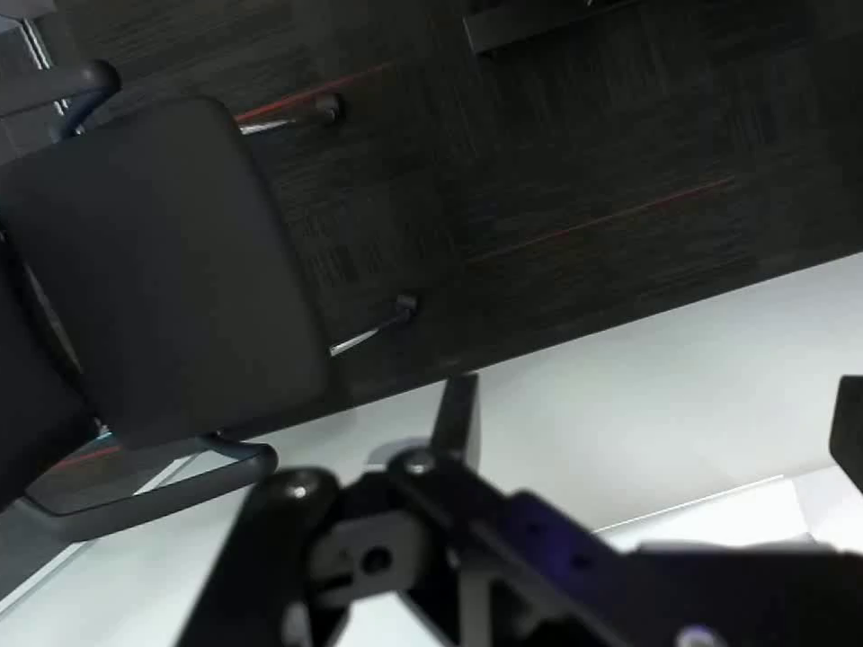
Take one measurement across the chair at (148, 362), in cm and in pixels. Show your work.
Real size ≈ 62.9 cm
Edges: (148, 108), (148, 520)
Size in the image = 520 - 108 = 412 px
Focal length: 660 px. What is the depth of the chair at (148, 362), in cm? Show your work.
Distance = focal length · real size / size in the image = 660 · 62.9 / 412 = 100.8 cm
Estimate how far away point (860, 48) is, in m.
1.30
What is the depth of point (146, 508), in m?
1.02
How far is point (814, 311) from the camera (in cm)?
104.8
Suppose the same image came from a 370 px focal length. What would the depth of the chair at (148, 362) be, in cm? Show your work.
Distance = focal length · real size / size in the image = 370 · 62.9 / 412 = 56.5 cm
